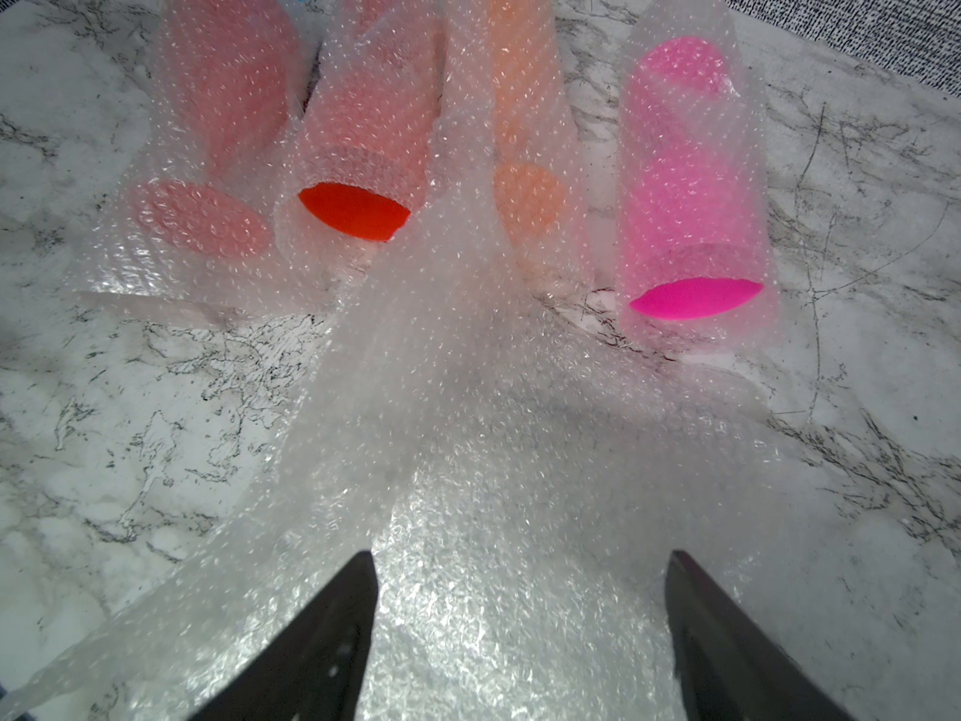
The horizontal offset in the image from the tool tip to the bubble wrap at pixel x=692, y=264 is 9 cm right.
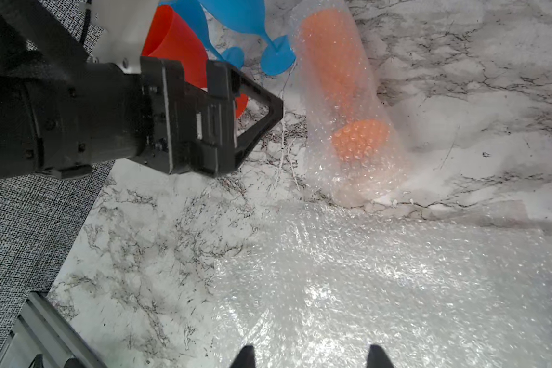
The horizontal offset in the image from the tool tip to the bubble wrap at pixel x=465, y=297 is 15 cm right.
